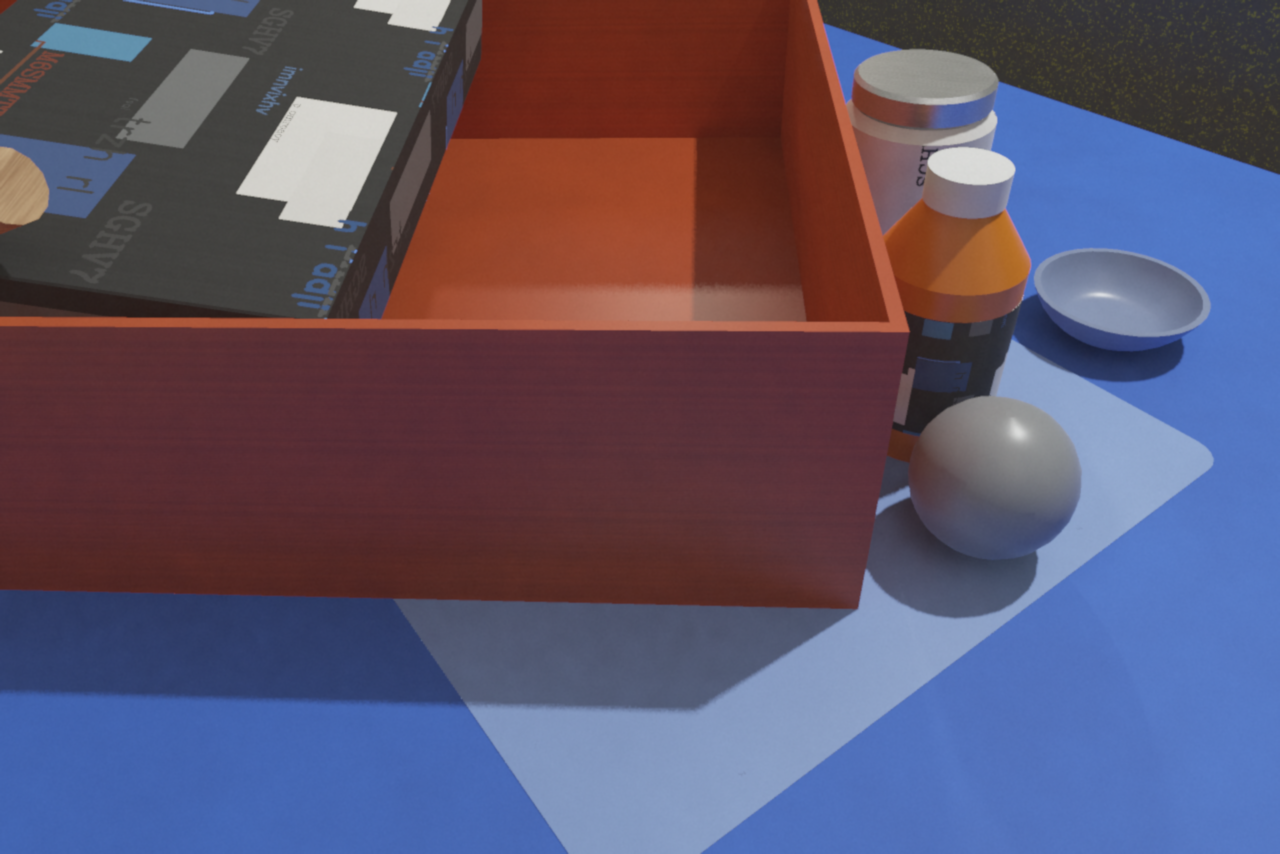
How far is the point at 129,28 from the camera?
0.45 m

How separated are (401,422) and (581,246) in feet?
0.87

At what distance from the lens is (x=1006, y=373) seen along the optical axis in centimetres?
44.7

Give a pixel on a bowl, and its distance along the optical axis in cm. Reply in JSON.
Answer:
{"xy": [1119, 298], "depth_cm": 48.4}

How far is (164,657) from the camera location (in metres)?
0.34

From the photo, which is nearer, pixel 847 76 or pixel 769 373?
pixel 769 373

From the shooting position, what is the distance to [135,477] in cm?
32.1

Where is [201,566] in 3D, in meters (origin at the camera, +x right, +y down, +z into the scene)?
(-0.158, 0.050, 0.349)

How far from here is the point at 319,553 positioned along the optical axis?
1.118ft

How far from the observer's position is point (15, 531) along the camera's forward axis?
34.2 centimetres

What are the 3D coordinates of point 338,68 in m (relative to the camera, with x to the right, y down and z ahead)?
(-0.141, -0.167, 0.451)

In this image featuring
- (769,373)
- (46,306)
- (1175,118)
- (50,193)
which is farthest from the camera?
(1175,118)

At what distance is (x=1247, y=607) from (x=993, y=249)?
0.15m

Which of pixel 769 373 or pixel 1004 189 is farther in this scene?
pixel 1004 189

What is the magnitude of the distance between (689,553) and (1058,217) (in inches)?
14.15

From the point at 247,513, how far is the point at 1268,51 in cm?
69.6

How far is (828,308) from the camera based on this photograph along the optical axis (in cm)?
39.9

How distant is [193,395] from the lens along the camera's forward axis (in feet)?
0.97
